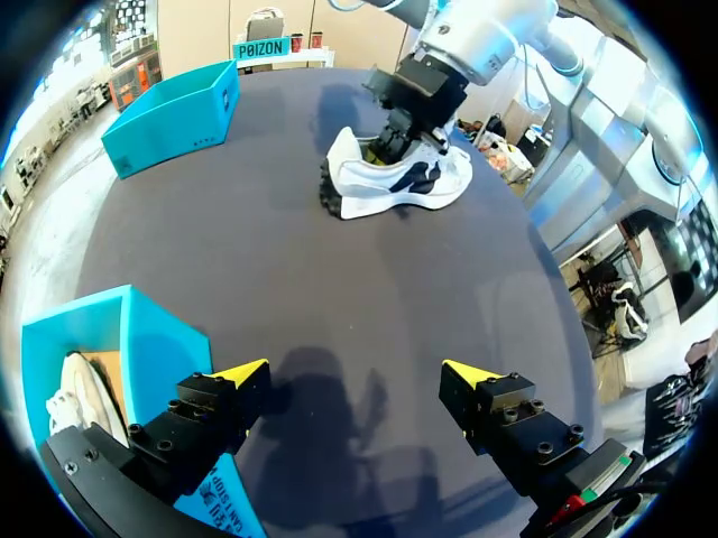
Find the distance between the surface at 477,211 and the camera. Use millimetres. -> 401 millimeters
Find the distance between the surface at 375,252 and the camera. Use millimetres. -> 318 millimeters
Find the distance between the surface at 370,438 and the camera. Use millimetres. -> 210 millimeters
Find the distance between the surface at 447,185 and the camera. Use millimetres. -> 353 millimeters
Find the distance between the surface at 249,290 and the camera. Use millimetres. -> 266 millimeters
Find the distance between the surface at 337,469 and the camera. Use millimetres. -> 188 millimeters
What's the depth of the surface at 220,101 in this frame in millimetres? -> 334 millimeters
